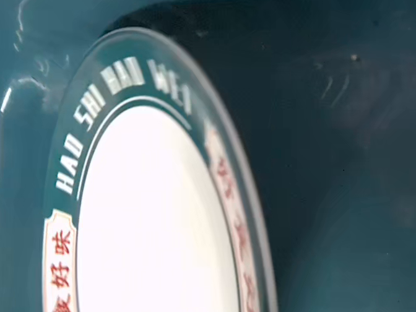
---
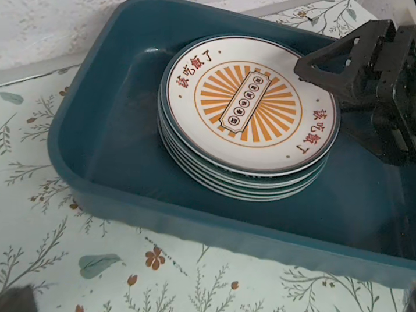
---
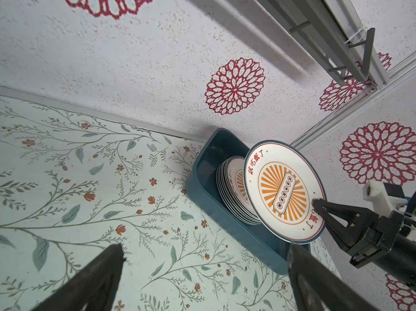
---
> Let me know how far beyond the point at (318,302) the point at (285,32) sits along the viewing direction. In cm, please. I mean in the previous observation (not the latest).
9.3 cm.
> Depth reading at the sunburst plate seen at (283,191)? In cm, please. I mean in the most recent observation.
33.1 cm.
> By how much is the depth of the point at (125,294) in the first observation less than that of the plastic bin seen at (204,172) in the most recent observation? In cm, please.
27.3 cm.
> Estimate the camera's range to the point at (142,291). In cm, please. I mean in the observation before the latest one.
32.7 cm.
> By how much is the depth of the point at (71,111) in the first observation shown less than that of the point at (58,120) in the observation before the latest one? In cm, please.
10.8 cm.
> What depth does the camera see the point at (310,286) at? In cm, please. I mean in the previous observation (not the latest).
35.1 cm.
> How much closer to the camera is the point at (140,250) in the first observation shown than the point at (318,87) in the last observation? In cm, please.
38.1 cm.
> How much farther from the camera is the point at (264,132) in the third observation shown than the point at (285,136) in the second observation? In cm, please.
31.5 cm.
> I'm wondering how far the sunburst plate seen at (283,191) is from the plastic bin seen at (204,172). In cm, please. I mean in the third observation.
20.2 cm.
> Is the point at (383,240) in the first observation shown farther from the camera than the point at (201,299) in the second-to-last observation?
No.
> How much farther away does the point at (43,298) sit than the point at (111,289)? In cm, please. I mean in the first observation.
3.1 cm.
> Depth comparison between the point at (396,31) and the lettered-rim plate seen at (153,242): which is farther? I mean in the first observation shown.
The lettered-rim plate seen at (153,242).
